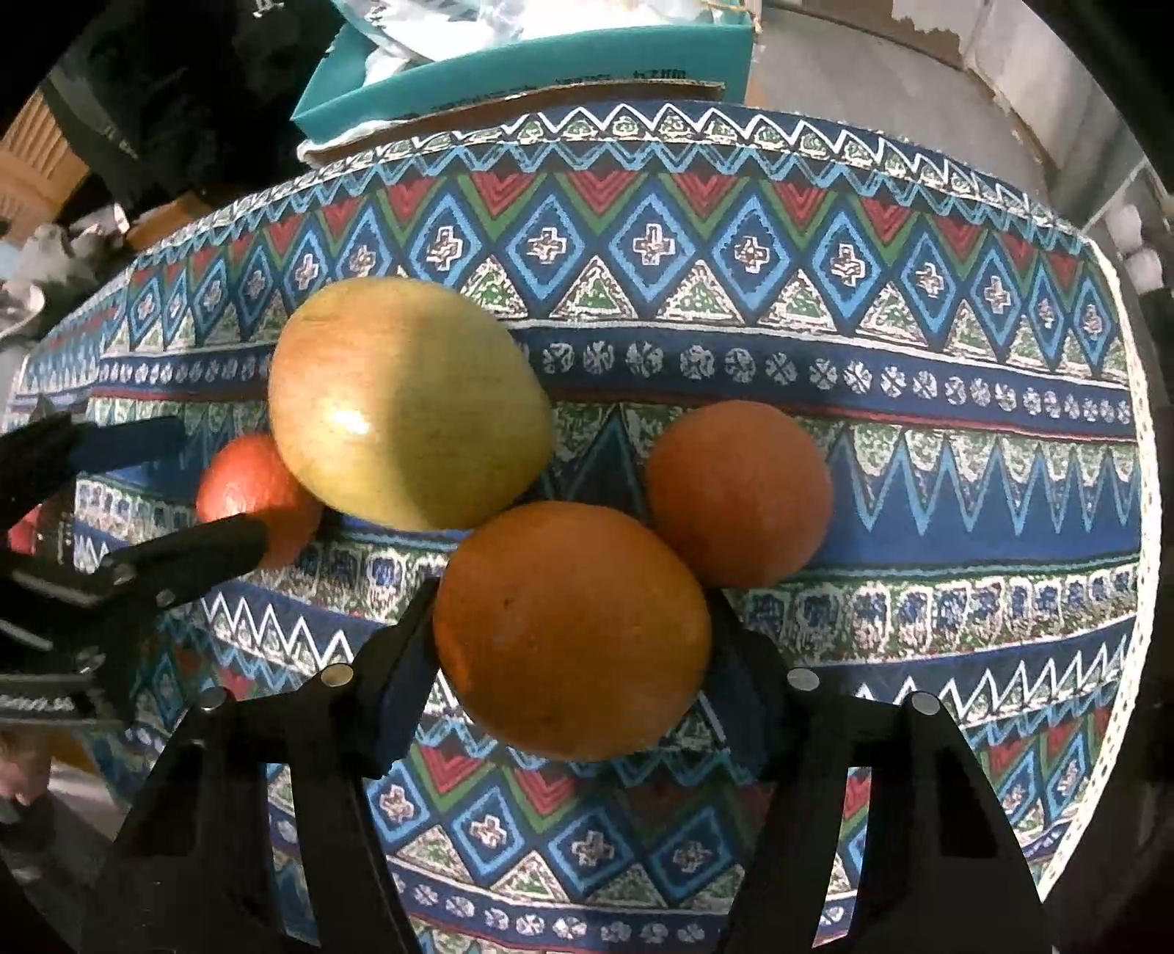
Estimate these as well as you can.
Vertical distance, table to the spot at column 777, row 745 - 6.3 cm.
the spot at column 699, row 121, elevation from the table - 2.1 cm.
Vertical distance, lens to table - 13.2 cm.
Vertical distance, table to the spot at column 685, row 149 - 1.8 cm.
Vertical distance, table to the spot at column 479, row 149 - 2.4 cm.
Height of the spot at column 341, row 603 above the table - 0.0 cm.
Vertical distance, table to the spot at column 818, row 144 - 2.1 cm.
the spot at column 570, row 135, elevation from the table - 2.1 cm.
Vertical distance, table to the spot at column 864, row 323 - 0.0 cm.
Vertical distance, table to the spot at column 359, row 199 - 2.0 cm.
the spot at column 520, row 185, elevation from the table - 1.5 cm.
